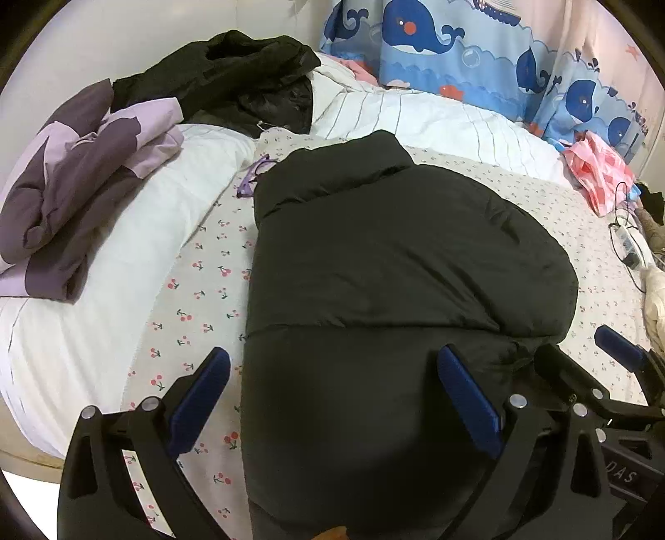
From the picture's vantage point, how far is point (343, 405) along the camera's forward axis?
0.108 metres

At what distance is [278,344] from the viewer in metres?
0.131

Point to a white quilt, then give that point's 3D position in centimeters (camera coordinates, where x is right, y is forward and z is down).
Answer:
(416, 112), at (23.7, 59.2, -47.2)

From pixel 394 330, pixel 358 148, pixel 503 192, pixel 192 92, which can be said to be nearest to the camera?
pixel 394 330

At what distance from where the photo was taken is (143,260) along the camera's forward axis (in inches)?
9.28

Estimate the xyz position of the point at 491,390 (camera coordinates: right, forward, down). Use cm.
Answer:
(5.5, 7.1, 3.9)

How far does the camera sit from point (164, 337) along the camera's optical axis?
0.224 metres

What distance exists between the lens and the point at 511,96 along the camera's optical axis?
0.622 meters

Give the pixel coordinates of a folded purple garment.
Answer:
(79,179)

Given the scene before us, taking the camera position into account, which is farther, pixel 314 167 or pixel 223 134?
pixel 223 134

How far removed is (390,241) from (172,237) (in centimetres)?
26.7

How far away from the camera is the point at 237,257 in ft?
1.007

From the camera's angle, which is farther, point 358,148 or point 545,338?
point 358,148

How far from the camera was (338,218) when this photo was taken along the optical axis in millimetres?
169

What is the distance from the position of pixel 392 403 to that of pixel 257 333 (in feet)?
0.275

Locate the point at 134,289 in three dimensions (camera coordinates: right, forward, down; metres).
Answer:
(-0.219, 0.219, 0.013)

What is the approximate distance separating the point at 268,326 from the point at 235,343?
5.16 inches

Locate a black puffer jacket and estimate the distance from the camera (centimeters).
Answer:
[395,266], 13.7 centimeters

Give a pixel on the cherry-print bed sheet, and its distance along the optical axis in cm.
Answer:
(195,299), 26.1 cm

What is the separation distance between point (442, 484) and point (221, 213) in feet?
1.284

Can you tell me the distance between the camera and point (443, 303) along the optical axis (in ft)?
0.415
